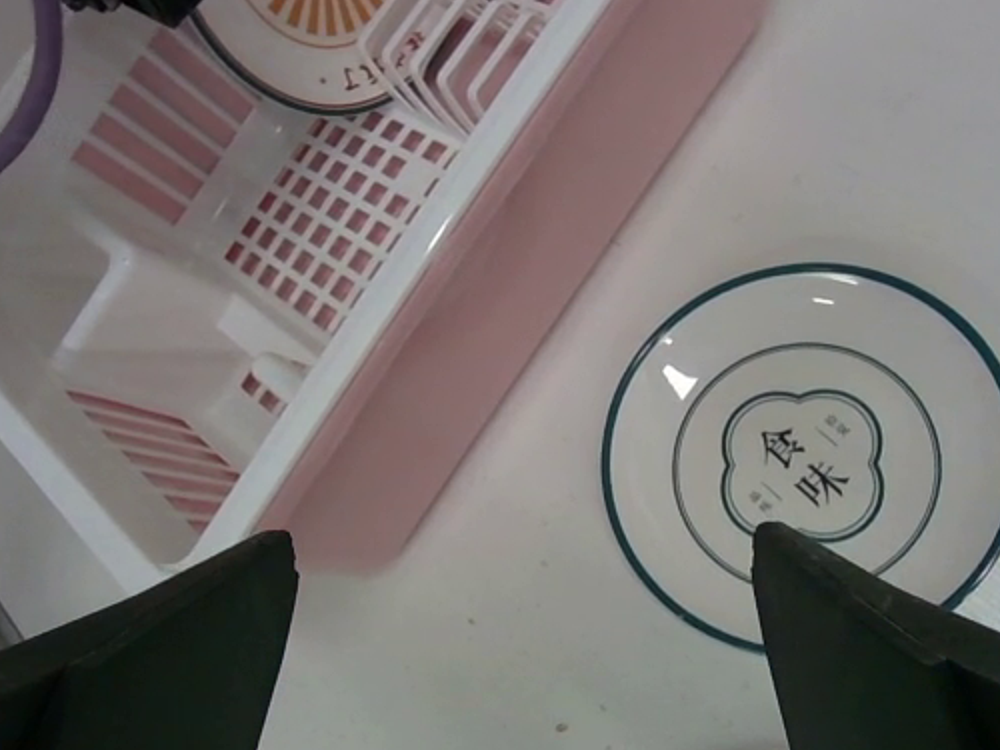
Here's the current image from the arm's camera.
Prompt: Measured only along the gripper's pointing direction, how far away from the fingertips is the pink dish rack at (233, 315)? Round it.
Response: 11 inches

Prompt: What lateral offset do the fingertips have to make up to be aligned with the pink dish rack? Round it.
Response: Left: 7 inches

